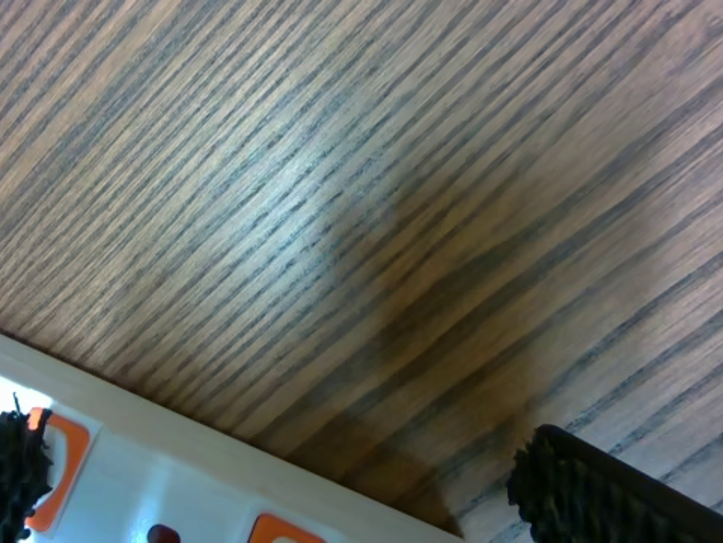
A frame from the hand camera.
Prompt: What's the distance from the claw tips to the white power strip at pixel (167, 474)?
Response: around 2.6 cm

